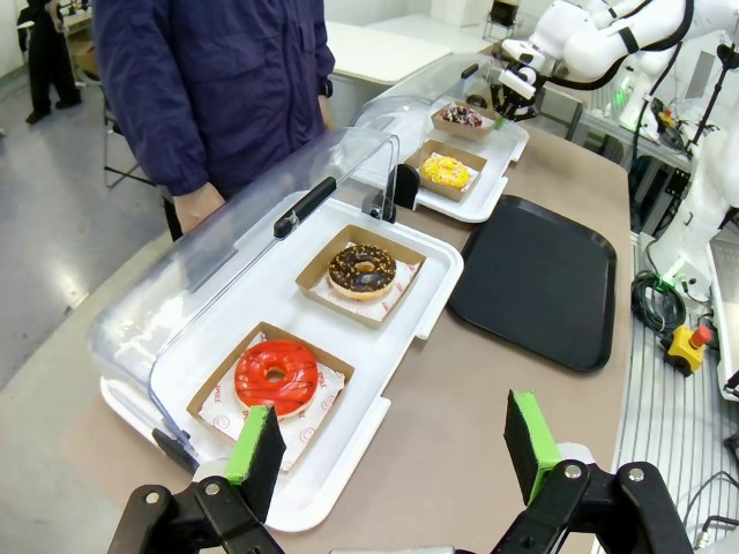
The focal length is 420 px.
Query: If you measured from the camera, would pixel x=44, y=98 or pixel x=251, y=290 be closer? Reply in plain English.
Result: In the comparison between pixel x=44, y=98 and pixel x=251, y=290, the closer to the camera is pixel x=251, y=290.
Query: Distance from camera to pixel x=188, y=375: does it exceed 30 inches? Reply YES or NO.
Result: NO
Query: Relative to the camera, is pixel x=45, y=405 farther off than pixel x=613, y=454? Reply YES or NO.
Result: YES
